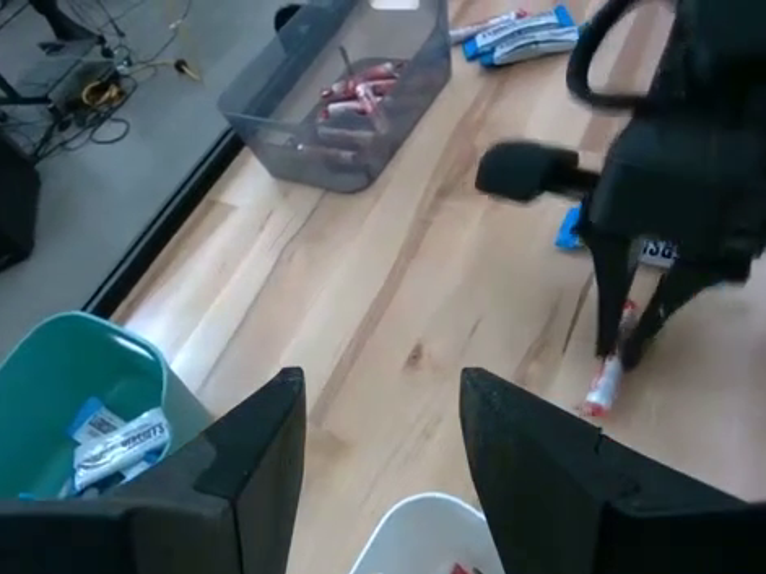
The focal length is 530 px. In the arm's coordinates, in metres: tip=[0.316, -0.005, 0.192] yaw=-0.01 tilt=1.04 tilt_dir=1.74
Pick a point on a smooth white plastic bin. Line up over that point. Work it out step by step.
Smooth white plastic bin: pixel (431, 535)
Where the gripper would land: (465, 549)
Offset right in the image ≈ -0.012 m
Offset up in the image ≈ 0.005 m
Image right, in the arm's axes = (cos(yaw), sin(yaw)) = (cos(-0.01), sin(-0.01)) = (1.000, -0.010)
Image up, in the arm's axes = (-sin(yaw), cos(yaw)) = (0.010, 1.000)
Move = offset right × image right + offset up × image up = -0.012 × (1.000, -0.010) + 0.005 × (0.010, 1.000) = (-0.012, 0.005) m
New position = tip + move = (0.316, -0.005) + (-0.012, 0.005) = (0.304, 0.000) m
Distance to move = √((-0.012)² + 0.005²) = 0.013 m
Lined up to begin with (within 0.02 m)? 0.013 < 0.02, so yes
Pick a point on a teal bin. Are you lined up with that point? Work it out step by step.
Teal bin: pixel (0, 454)
Where the gripper would land: (465, 549)
Offset right in the image ≈ -0.305 m
Offset up in the image ≈ 0.083 m
Image right, in the arm's axes = (cos(yaw), sin(yaw)) = (cos(-0.01), sin(-0.01)) = (1.000, -0.010)
Image up, in the arm's axes = (-sin(yaw), cos(yaw)) = (0.010, 1.000)
Move = offset right × image right + offset up × image up = -0.305 × (1.000, -0.010) + 0.083 × (0.010, 1.000) = (-0.304, 0.086) m
New position = tip + move = (0.316, -0.005) + (-0.304, 0.086) = (0.012, 0.081) m
Distance to move = √((-0.304)² + 0.086²) = 0.316 m
Lined up (within 0.02 m)? 0.316 ≥ 0.02, so no
